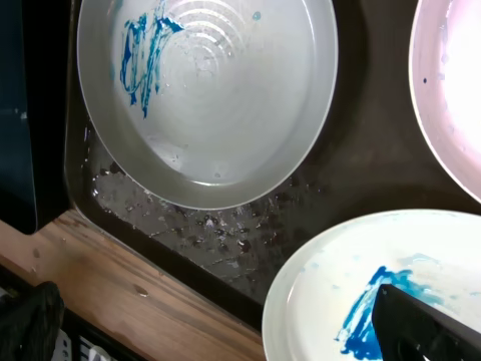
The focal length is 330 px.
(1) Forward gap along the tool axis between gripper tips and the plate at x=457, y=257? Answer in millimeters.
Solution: 69 millimeters
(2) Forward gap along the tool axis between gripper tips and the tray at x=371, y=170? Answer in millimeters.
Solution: 103 millimeters
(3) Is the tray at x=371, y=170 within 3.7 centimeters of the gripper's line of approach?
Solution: nope
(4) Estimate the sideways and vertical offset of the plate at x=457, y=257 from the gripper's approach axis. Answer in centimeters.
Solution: right: 12.9 centimeters, down: 3.9 centimeters
